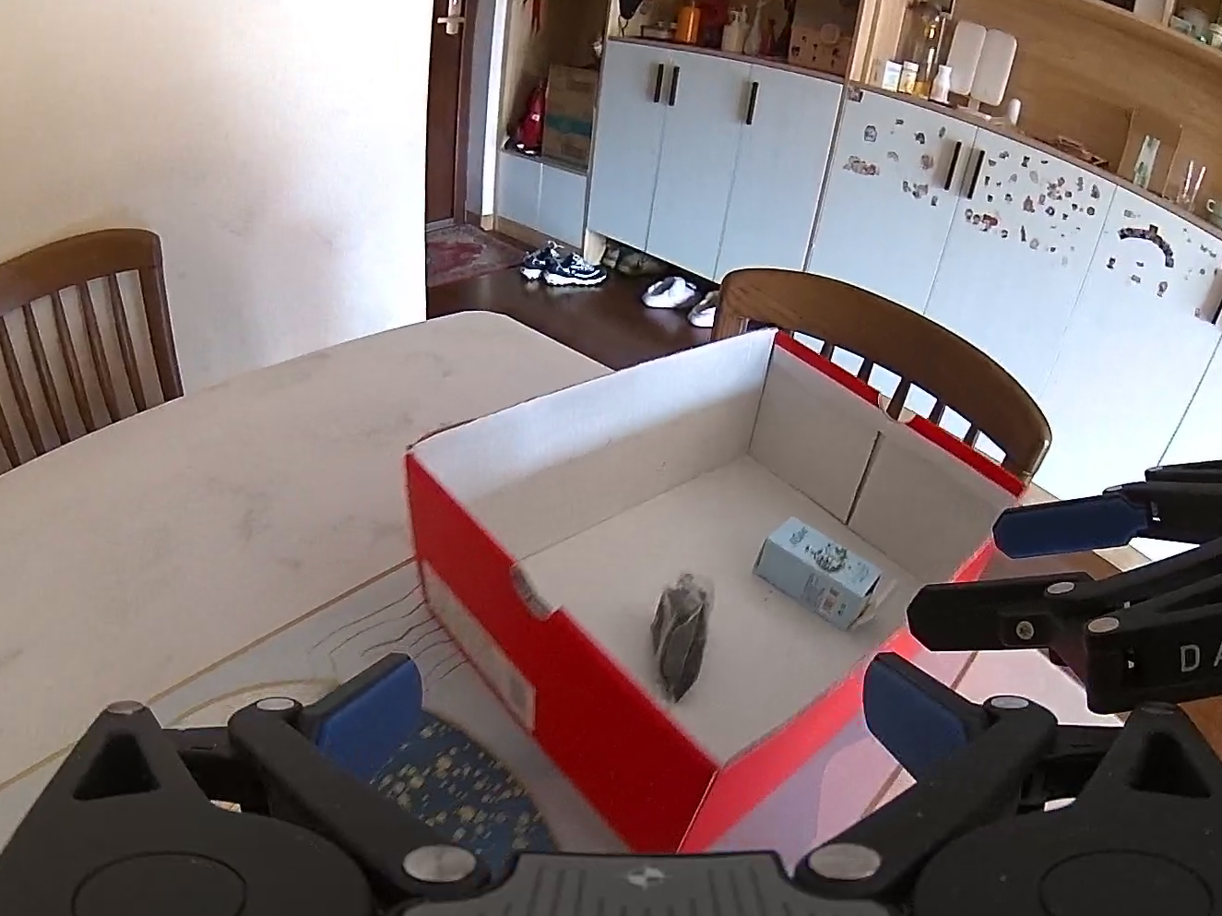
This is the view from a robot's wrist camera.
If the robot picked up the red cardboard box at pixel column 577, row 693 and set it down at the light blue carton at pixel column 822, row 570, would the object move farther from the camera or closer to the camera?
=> farther
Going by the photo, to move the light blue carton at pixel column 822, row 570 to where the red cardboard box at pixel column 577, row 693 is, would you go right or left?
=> left
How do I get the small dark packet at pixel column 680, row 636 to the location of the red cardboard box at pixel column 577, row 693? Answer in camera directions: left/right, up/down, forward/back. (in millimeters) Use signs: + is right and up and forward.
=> (-44, -6, -84)
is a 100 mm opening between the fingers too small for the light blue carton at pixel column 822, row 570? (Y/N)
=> N
